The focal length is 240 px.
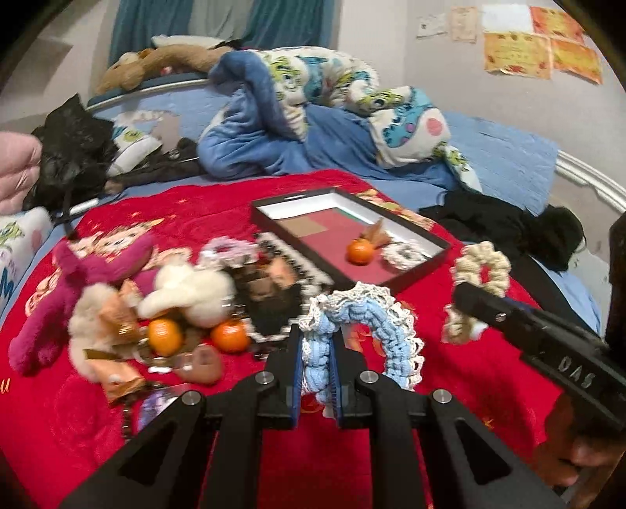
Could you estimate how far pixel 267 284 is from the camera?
211mm

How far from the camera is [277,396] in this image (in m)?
0.071

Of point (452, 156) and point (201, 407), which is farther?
point (452, 156)

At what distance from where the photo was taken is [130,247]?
238mm

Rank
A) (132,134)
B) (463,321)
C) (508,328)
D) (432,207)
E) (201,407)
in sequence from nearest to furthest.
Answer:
(201,407)
(508,328)
(463,321)
(432,207)
(132,134)

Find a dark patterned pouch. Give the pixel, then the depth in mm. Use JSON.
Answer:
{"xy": [270, 297], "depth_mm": 209}

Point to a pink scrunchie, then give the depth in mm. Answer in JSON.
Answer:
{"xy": [229, 250], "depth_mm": 220}

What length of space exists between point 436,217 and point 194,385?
0.617 m

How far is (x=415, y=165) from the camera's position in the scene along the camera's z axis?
89.0cm

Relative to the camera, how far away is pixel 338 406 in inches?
2.73

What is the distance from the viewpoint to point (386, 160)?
879 mm

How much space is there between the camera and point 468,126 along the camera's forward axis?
81.2 cm

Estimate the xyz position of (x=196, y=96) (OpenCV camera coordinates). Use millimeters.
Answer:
(-608, -888, 898)

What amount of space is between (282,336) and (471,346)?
0.694 ft

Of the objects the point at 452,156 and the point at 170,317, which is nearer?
the point at 170,317

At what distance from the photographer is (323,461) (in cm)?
13.1

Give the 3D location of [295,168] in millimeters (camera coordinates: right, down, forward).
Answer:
(-64, -352, 802)

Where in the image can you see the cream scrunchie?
(483, 274)

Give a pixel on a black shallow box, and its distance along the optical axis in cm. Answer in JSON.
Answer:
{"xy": [414, 269], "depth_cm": 29.1}

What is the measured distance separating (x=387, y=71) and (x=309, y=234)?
1.428 metres

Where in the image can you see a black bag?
(74, 144)

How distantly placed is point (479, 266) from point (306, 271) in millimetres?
192
